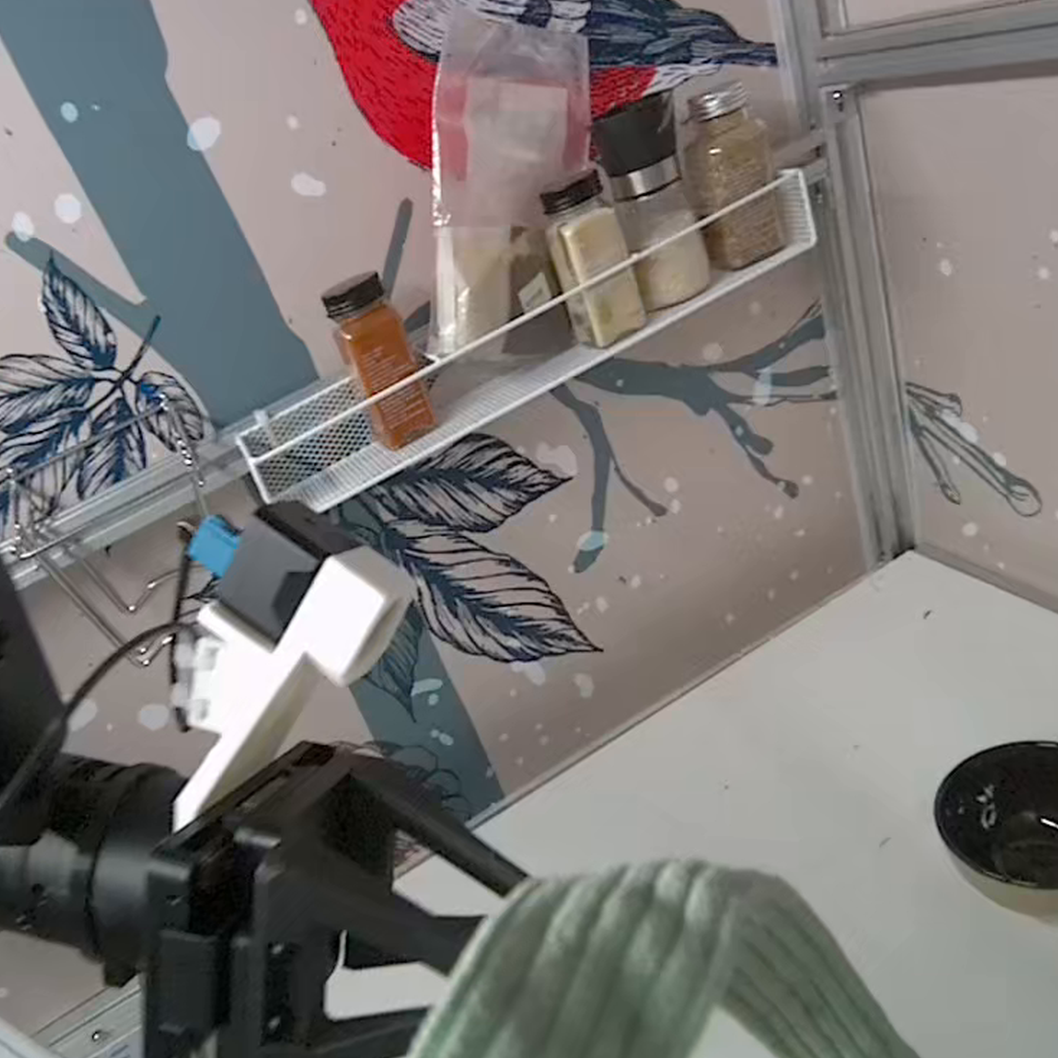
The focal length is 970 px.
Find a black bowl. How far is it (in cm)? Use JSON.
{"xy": [1044, 812], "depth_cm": 61.9}
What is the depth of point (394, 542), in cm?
82.3
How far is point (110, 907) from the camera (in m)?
0.292
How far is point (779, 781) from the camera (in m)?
0.768
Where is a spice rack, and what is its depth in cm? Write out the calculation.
Location: (313, 451)
Opposite edges: (254, 481), (810, 203)
Size in pixels = sqrt((810 - 254)**2 + (481 - 203)**2) = 622 px
Real size ~ 45.1 cm
Depth = focal length * real size / size in pixels = 970 * 45.1 / 622 = 70.3 cm
